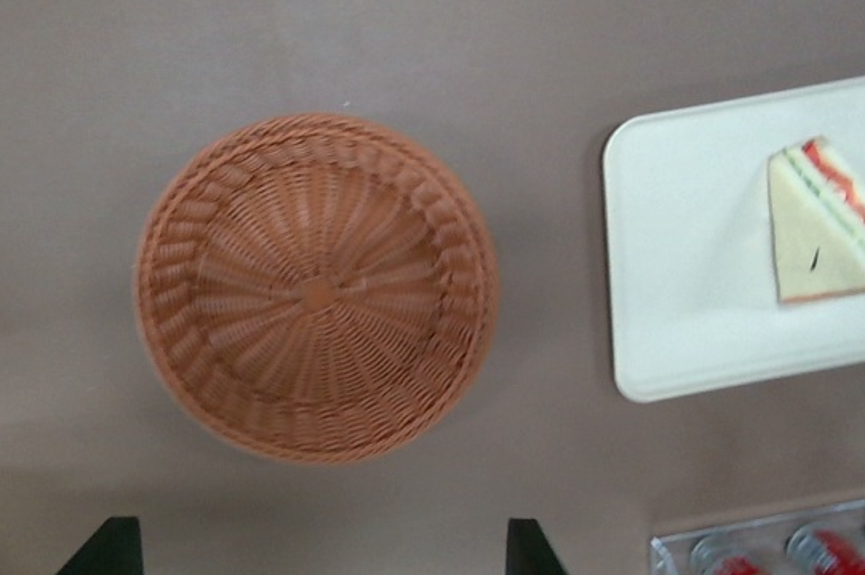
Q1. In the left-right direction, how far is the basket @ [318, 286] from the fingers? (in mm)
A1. Roughly 35 mm to the left for the basket @ [318, 286].

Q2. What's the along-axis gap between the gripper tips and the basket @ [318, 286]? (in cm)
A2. Around 38.7 cm forward.

